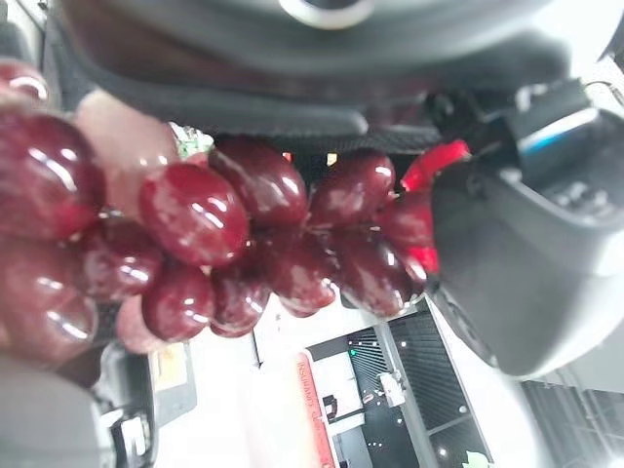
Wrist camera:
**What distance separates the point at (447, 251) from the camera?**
about 7.5 centimetres

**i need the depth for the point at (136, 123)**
about 8.2 centimetres

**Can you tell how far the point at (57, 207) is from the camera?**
about 6.9 centimetres

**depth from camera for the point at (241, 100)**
about 5.4 centimetres

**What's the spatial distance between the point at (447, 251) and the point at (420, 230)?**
about 1.7 centimetres

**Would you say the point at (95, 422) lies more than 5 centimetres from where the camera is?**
yep

